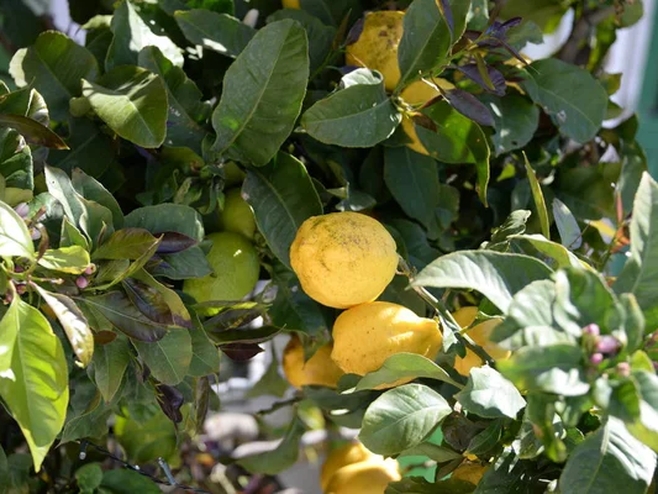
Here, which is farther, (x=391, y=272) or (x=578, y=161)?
(x=578, y=161)

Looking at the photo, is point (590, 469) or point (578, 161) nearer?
point (590, 469)

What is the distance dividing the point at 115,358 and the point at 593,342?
0.34 metres

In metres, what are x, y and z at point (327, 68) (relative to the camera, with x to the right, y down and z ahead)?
(0.00, -0.16, 0.73)

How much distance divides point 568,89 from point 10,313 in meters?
0.53

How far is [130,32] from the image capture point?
686mm

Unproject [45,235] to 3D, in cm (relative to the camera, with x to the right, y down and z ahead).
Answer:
(-17, -1, 48)

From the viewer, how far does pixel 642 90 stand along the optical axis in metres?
2.05

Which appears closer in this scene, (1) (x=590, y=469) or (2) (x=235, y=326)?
(1) (x=590, y=469)

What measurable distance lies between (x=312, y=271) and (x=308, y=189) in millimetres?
81

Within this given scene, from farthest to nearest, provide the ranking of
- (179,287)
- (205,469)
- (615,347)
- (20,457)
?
(205,469) → (20,457) → (179,287) → (615,347)

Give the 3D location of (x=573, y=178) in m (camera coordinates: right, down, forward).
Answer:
(0.25, -0.07, 0.83)

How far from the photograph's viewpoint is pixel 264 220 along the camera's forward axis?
2.14 feet

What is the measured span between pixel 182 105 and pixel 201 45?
0.18 feet

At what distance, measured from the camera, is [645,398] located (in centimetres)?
41

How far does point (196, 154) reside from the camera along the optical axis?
2.22 feet

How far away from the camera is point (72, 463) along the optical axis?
34.9 inches

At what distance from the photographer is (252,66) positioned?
2.02ft

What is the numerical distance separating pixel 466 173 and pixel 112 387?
1.36 feet

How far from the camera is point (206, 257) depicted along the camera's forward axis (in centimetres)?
66

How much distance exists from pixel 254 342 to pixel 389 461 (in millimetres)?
277

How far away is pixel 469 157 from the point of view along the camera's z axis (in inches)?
27.5

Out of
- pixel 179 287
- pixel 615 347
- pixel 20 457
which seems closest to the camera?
pixel 615 347
